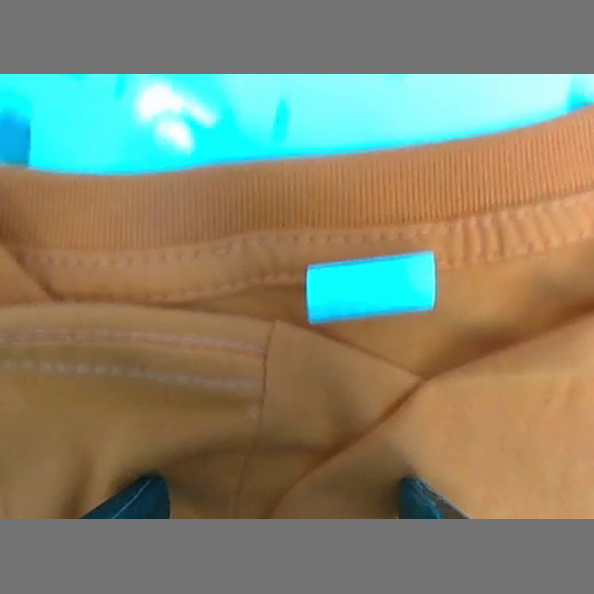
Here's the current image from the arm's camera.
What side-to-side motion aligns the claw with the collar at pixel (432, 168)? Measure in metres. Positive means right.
0.033

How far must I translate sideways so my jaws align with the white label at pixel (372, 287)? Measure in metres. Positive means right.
0.020

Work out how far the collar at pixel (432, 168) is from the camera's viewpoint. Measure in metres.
0.129

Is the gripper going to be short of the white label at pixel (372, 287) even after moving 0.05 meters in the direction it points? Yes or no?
No

